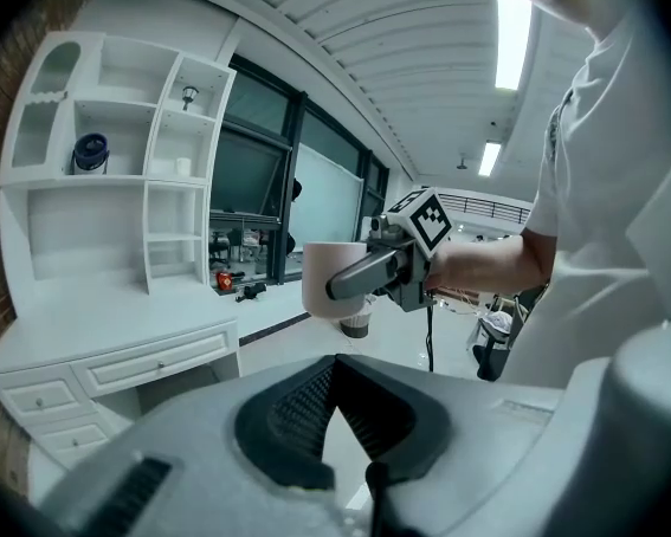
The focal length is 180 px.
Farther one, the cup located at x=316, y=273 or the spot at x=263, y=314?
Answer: spot at x=263, y=314
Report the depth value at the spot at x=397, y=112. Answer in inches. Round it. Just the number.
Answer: 80
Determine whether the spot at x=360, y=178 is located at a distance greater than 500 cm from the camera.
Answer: No.
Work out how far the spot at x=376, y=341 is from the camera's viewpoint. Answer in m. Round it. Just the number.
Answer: 1.84
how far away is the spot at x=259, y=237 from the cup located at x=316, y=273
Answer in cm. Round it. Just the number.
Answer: 184
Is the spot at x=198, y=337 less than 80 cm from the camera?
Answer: Yes.
